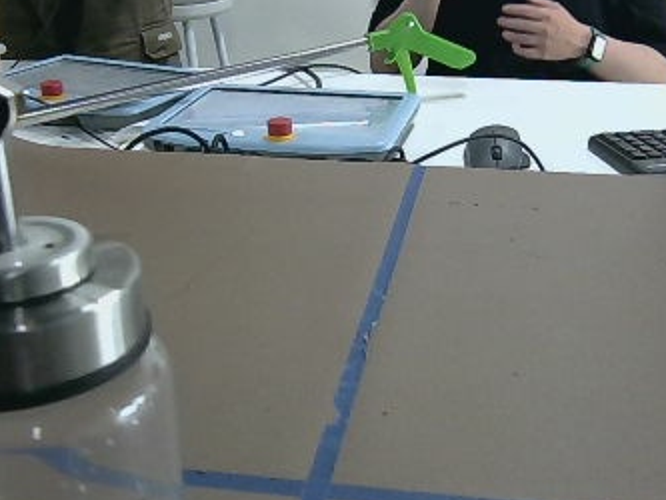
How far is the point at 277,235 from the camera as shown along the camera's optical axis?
0.62 m

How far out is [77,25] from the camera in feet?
5.84

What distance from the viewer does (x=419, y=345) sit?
1.608 feet

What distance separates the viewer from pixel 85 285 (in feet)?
0.61

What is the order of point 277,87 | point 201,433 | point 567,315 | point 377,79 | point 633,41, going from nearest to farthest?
1. point 201,433
2. point 567,315
3. point 277,87
4. point 377,79
5. point 633,41

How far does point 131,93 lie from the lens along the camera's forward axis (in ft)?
3.74

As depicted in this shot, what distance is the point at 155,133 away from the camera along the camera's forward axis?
41.47 inches

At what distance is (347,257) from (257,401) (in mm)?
166

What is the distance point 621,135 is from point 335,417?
2.467ft

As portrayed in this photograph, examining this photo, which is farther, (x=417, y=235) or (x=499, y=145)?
(x=499, y=145)

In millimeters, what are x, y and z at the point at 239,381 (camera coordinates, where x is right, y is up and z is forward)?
(-46, -64, 460)

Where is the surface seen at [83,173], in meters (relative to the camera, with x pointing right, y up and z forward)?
(-0.196, 0.061, 0.731)

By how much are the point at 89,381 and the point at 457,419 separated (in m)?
0.27

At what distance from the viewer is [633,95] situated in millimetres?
1287

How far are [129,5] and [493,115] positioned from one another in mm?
882

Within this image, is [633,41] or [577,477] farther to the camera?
[633,41]

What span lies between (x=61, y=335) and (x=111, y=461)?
29mm

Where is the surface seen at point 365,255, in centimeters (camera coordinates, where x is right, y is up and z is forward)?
(2.1, -0.3, 59.2)

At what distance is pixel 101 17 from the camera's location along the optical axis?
1773mm

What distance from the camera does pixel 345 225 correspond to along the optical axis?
636 mm

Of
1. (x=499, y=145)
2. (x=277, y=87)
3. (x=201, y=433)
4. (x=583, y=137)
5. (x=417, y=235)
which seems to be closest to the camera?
(x=201, y=433)

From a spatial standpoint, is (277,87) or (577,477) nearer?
(577,477)
